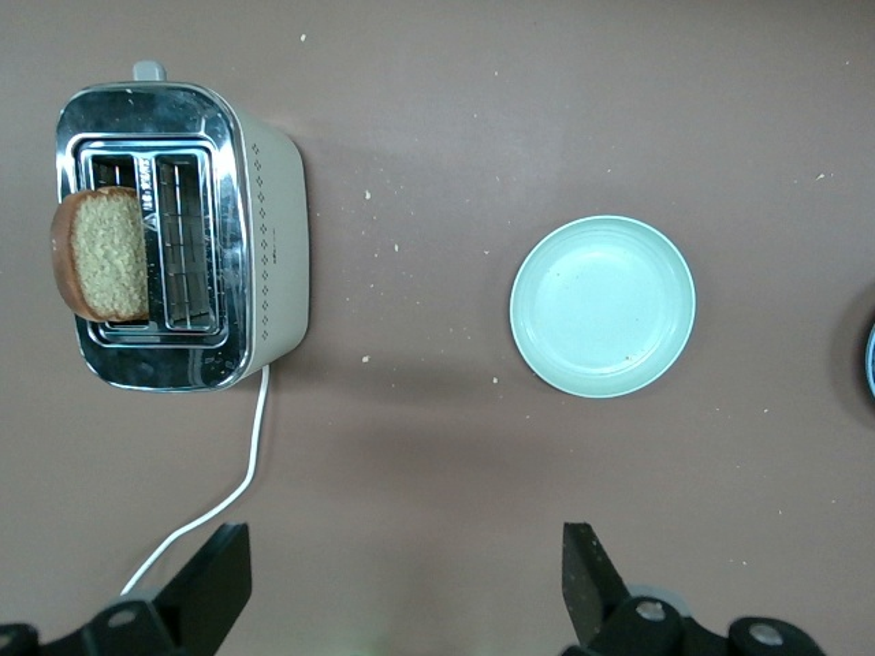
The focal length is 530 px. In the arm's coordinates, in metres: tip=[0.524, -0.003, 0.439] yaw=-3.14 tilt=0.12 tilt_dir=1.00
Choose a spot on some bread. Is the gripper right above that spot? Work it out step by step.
Bread: pixel (99, 245)
Going straight down, the gripper lands at: (458, 314)
Gap right in the picture ≈ -0.266 m
Gap up in the picture ≈ 0.088 m
Picture right, in the arm's axes = (cos(yaw), sin(yaw)) = (cos(-3.14), sin(-3.14)) = (-1.000, -0.002)
Picture up, in the arm's axes = (-sin(yaw), cos(yaw)) = (0.002, -1.000)
Move = gap right · picture right + gap up · picture up = -0.266 · (-1.000, -0.002) + 0.088 · (0.002, -1.000) = (0.266, -0.087) m
Goal = tip + move = (0.524, -0.003) + (0.266, -0.087) = (0.790, -0.090) m
Length of the move = √(0.266² + (-0.087)²) = 0.280 m
Lined up (within 0.02 m)? 0.280 ≥ 0.02, so no
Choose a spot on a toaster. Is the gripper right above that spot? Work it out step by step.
Toaster: pixel (216, 176)
Going straight down, the gripper lands at: (458, 314)
Gap right in the picture ≈ -0.180 m
Gap up in the picture ≈ 0.138 m
Picture right, in the arm's axes = (cos(yaw), sin(yaw)) = (cos(-3.14), sin(-3.14)) = (-1.000, -0.002)
Picture up, in the arm's axes = (-sin(yaw), cos(yaw)) = (0.002, -1.000)
Move = gap right · picture right + gap up · picture up = -0.180 · (-1.000, -0.002) + 0.138 · (0.002, -1.000) = (0.180, -0.138) m
Goal = tip + move = (0.524, -0.003) + (0.180, -0.138) = (0.704, -0.141) m
Length of the move = √(0.180² + (-0.138)²) = 0.227 m
Lined up (within 0.02 m)? 0.227 ≥ 0.02, so no
